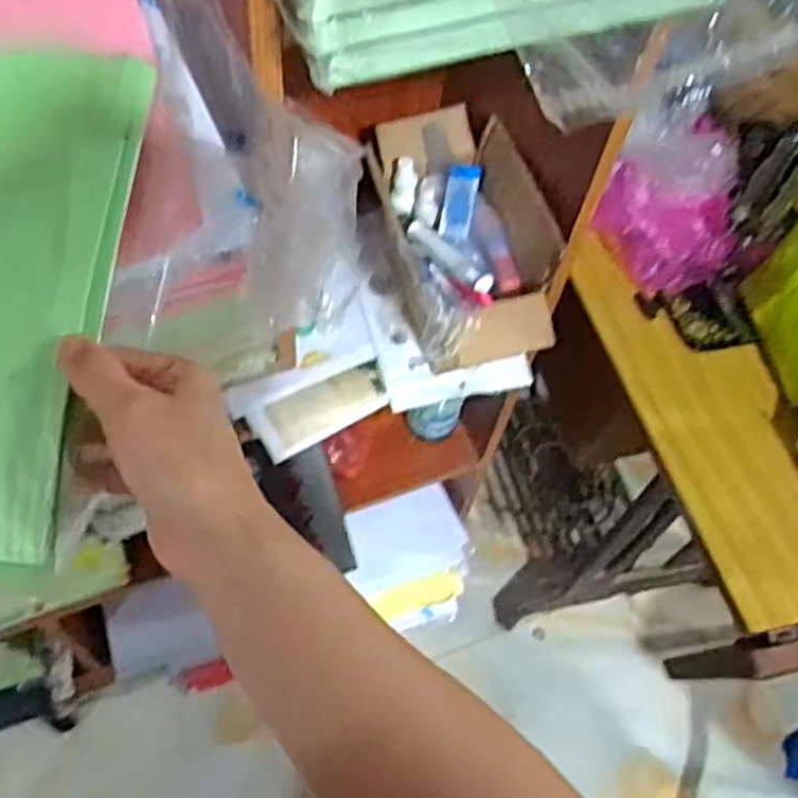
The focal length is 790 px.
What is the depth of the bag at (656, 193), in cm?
80.0
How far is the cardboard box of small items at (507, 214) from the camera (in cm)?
76.6
